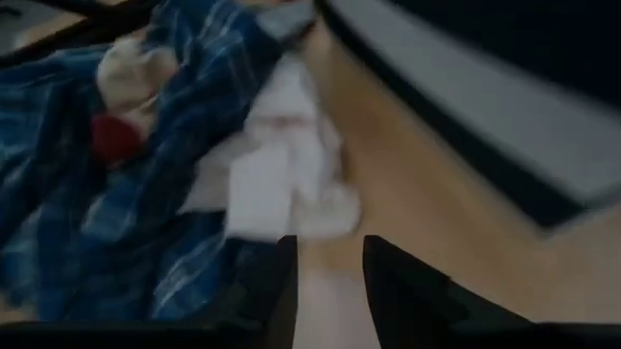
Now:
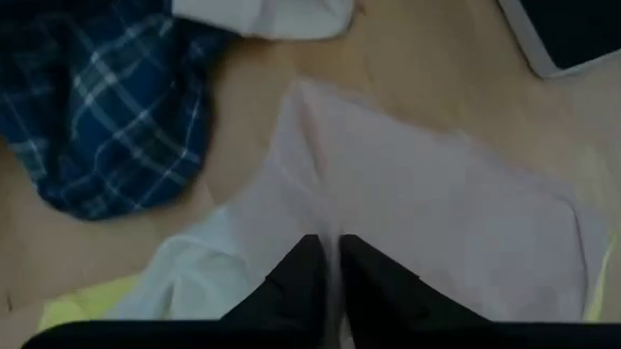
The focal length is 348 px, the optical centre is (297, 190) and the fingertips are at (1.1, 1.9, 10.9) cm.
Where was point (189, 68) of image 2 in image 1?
[240, 267]
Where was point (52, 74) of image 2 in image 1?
[144, 283]
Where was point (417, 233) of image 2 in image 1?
out of view
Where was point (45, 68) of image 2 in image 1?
[141, 279]
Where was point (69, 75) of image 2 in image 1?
[157, 281]
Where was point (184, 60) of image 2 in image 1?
[236, 261]
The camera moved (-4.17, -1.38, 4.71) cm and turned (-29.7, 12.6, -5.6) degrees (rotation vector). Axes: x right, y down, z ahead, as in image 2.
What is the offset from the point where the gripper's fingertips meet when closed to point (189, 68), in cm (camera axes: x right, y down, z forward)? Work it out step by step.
Same point in image 1: (240, 267)
Lens distortion: small
Without the rotation = (240, 267) rotated by (29.7, -12.6, 5.6) degrees = (154, 70)
Shift in x = 154 − 189 = -35 px
Pixels from centre = 154 − 297 = -143 px
Depth = (focal length × move right − pixels from centre × move ahead) / shift = (348 × (-4.17) − (-143) × 4.71) / (-35) = (-1451.16 − (-673.53)) / (-35) = -777.63 / (-35) = 22.2 cm
Right of the camera = (x − centre x) × depth / focal length = (189 − 297) × 22.2 / 348 = -6.9 cm
Down from the camera = (y − centre y) × depth / focal length = (68 − 190) × 22.2 / 348 = -7.8 cm
Offset = (right, down, depth) − fingertips = (-6.9, -7.8, 22.2) − (1.1, 1.9, 10.9) = (-8.0, -9.7, 11.3) cm
Would closing now pinch that exact spot? no
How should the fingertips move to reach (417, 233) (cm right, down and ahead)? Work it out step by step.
Same point in image 1: out of view, so can't triangulate
Estimated depth ≈ 17.3 cm
Right of the camera = (x − centre x) × depth / focal length = (417 − 297) × 17.3 / 348 = 6.0 cm
Down from the camera = (y − centre y) × depth / focal length = (233 − 190) × 17.3 / 348 = 2.1 cm
Offset = (right, down, depth) − fingertips = (6.0, 2.1, 17.3) − (1.1, 1.9, 10.9) = (4.9, 0.2, 6.4) cm
Would closing now pinch that exact spot? no
